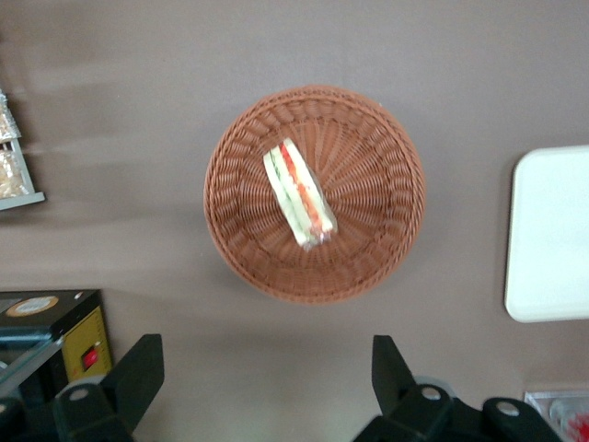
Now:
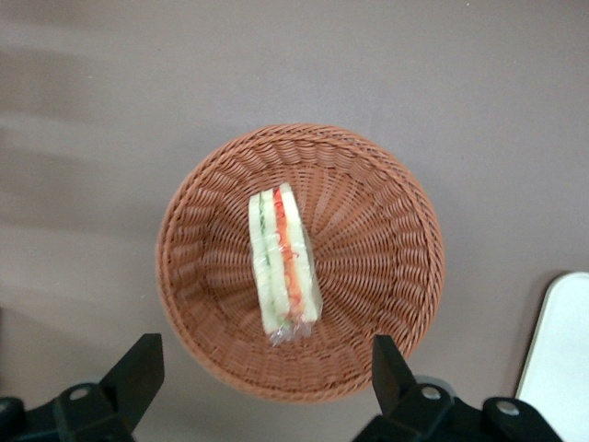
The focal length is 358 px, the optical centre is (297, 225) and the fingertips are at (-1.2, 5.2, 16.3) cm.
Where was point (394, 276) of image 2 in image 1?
[388, 190]
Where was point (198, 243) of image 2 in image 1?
[233, 202]
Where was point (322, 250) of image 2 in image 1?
[328, 183]
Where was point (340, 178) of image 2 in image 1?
[327, 124]
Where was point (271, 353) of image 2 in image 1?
[309, 272]
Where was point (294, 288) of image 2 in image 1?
[311, 209]
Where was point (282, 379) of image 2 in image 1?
[321, 288]
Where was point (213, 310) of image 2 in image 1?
[257, 251]
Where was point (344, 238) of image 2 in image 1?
[342, 169]
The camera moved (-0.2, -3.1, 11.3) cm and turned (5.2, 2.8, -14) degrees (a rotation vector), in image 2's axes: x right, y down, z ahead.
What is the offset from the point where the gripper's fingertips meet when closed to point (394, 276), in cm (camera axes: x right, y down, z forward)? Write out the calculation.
Same point in image 1: (388, 190)
Lens distortion: small
Without the rotation = (388, 190) rotated by (-5.2, -2.8, 14) degrees = (371, 243)
Parallax in y = 243 - 276 = -33 px
Pixels from centre = 243 - 225 = 18 px
Depth = (focal length * move down - pixels from centre * move ahead) / parallax = (358 * (-3.1) - 18 * 11.3) / (-33) = (-1109.8 - 203.4) / (-33) = -1313.2 / (-33) = 39.8 cm
Right of the camera = (x - centre x) * depth / focal length = (394 - 297) * 39.8 / 358 = 10.8 cm
Down from the camera = (y - centre y) * depth / focal length = (276 - 225) * 39.8 / 358 = 5.7 cm
Offset = (right, down, depth) - fingertips = (10.8, 5.7, 39.8) - (-1.2, 5.2, 16.3) = (12.0, 0.5, 23.5) cm
If I closed now, would that point be between the fingertips? no
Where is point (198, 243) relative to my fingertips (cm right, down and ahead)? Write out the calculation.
Same point in image 1: (233, 202)
Lens distortion: small
Without the rotation = (233, 202) rotated by (-5.2, -2.8, 14) degrees = (219, 217)
Parallax in y = 217 - 243 = -26 px
Pixels from centre = 217 - 225 = -8 px
Depth = (focal length * move down - pixels from centre * move ahead) / parallax = (358 * (-3.1) - (-8) * 11.3) / (-26) = (-1109.8 - (-90.4)) / (-26) = -1019.4 / (-26) = 39.2 cm
Right of the camera = (x - centre x) * depth / focal length = (198 - 297) * 39.2 / 358 = -10.8 cm
Down from the camera = (y - centre y) * depth / focal length = (243 - 225) * 39.2 / 358 = 2.0 cm
Offset = (right, down, depth) - fingertips = (-10.8, 2.0, 39.2) - (-1.2, 5.2, 16.3) = (-9.6, -3.2, 22.9) cm
If I closed now, would that point be between the fingertips? no
